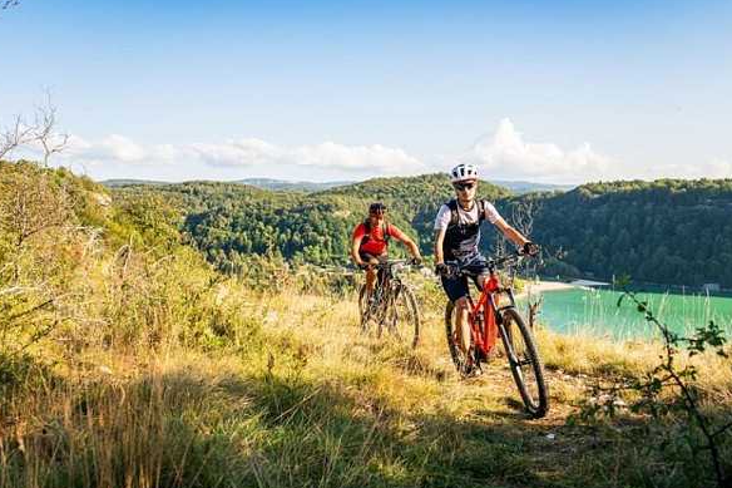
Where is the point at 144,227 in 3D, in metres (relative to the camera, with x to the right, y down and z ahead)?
(-5.48, -0.40, 13.29)

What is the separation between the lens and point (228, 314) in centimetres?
642

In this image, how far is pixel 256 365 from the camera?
5186 millimetres

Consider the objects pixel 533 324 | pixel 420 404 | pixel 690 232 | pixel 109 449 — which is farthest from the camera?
pixel 690 232

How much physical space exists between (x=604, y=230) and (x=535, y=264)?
207 ft

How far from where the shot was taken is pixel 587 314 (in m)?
9.37

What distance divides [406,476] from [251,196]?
74.1 metres

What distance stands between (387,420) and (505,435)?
104 cm

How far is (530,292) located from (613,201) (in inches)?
2972

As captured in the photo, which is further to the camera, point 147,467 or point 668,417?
point 668,417

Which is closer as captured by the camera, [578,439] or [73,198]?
[578,439]

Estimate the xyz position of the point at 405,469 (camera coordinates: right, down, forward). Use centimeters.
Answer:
(25, 141, 336)

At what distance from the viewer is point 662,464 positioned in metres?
3.54

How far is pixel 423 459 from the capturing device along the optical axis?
3.54 m

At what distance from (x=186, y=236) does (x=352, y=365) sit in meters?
7.73

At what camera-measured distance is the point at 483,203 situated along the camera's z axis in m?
6.07

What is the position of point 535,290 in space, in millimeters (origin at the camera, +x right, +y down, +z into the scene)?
(2832, 773, 8849)

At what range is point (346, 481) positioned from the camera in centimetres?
295

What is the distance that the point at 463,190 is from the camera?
589 cm

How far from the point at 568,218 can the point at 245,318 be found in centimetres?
6826

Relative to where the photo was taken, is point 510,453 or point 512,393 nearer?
point 510,453

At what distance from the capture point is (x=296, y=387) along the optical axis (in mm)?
4469

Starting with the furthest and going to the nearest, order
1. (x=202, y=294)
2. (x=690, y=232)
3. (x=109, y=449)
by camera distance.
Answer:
(x=690, y=232)
(x=202, y=294)
(x=109, y=449)
